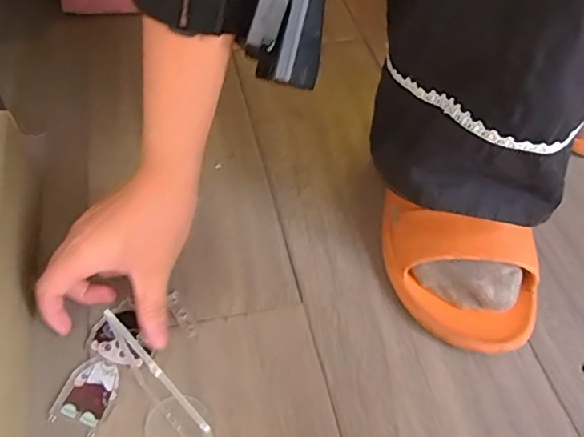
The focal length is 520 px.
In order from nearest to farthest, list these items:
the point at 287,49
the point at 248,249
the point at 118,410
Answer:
1. the point at 287,49
2. the point at 118,410
3. the point at 248,249

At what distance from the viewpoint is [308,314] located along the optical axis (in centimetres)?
36.6

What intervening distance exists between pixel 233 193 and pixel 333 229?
86mm

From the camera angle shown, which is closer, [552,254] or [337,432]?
[337,432]

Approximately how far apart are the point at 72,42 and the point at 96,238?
12.04 inches

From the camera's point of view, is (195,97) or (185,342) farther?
(185,342)

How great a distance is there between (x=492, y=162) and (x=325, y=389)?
0.17 m

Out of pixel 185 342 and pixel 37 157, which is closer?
pixel 185 342

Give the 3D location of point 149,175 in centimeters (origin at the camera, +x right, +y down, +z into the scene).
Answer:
(-8.4, -2.5, 30.3)

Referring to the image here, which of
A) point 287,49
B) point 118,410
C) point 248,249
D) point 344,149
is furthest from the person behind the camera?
point 344,149

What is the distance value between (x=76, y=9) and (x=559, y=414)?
572 mm

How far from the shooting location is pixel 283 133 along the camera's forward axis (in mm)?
478

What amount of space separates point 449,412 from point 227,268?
17.8 centimetres

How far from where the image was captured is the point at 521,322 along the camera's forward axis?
35.4 centimetres

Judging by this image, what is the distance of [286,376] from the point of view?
33.6cm

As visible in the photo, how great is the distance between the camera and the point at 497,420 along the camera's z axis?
1.081 ft

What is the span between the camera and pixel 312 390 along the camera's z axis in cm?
33.2

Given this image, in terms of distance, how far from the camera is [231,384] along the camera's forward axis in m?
0.33

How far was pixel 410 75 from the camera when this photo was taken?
12.67 inches

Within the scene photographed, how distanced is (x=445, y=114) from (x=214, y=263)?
0.19m

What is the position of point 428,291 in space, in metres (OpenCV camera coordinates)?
(0.097, 0.052, 0.369)

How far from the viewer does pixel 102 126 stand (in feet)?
1.50

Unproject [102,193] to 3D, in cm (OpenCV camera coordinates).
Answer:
(-15.3, -2.0, 41.4)
